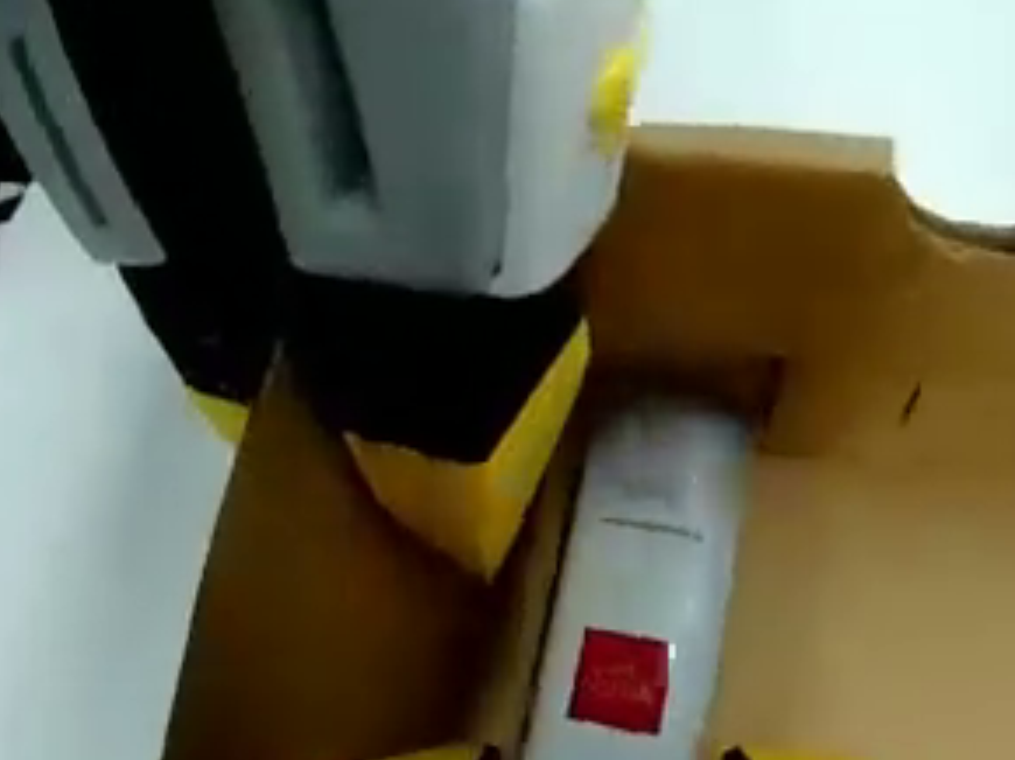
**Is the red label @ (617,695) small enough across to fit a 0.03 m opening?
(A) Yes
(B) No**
A

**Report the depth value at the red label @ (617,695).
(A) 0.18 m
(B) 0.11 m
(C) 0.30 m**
B

